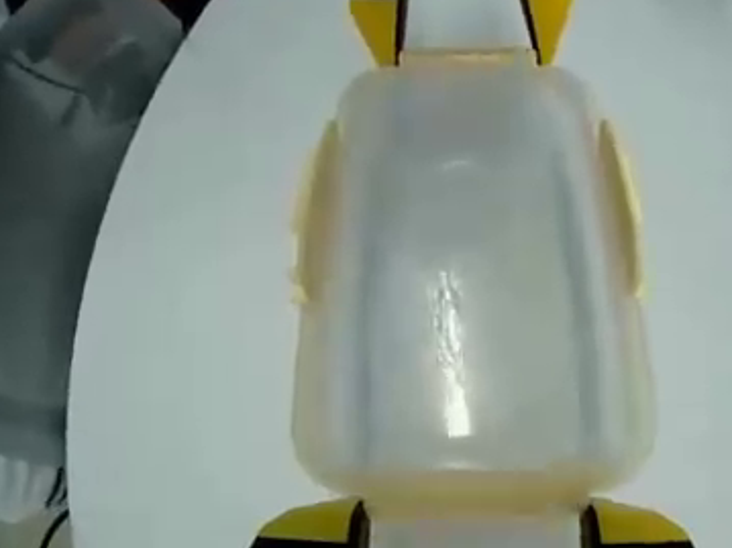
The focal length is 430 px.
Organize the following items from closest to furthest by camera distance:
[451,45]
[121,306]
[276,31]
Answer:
[121,306] < [451,45] < [276,31]

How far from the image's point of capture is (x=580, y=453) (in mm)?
144

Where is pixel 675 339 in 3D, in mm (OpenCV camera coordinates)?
(149, 30, 169)

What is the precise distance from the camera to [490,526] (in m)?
0.156

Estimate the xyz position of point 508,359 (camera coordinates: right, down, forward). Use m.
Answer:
(0.058, 0.035, 0.167)

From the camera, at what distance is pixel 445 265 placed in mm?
195

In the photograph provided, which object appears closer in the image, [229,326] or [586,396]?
[586,396]

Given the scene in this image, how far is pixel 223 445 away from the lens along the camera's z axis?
19.8 cm

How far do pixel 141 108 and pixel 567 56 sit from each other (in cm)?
37.9

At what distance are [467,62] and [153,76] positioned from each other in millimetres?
355

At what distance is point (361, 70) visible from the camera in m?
0.295

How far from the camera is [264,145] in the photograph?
277 mm

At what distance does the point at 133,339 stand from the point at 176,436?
0.228 feet

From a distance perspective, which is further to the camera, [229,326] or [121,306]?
[121,306]

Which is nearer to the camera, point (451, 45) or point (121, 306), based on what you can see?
point (121, 306)

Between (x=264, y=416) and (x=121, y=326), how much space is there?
0.401 ft

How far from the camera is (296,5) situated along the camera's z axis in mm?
367

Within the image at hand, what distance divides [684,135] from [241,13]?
0.425 metres

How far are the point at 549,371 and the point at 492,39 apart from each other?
0.255 metres

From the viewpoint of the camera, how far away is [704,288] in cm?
17.6

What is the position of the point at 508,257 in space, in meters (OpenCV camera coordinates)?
(0.065, -0.008, 0.190)

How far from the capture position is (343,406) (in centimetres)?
17.3

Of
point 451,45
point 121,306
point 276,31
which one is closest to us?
point 121,306
